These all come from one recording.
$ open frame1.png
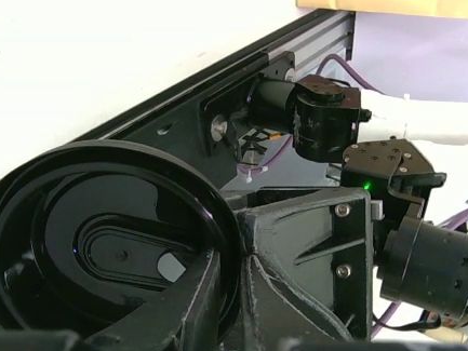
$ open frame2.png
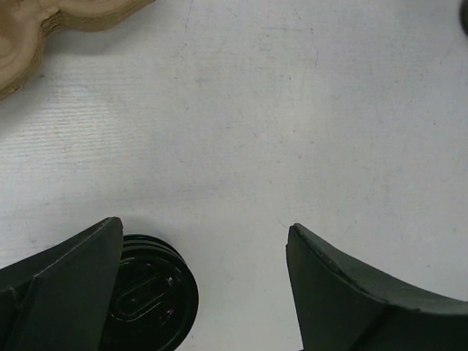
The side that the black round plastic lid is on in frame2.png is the left.
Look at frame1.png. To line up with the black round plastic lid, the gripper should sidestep left.
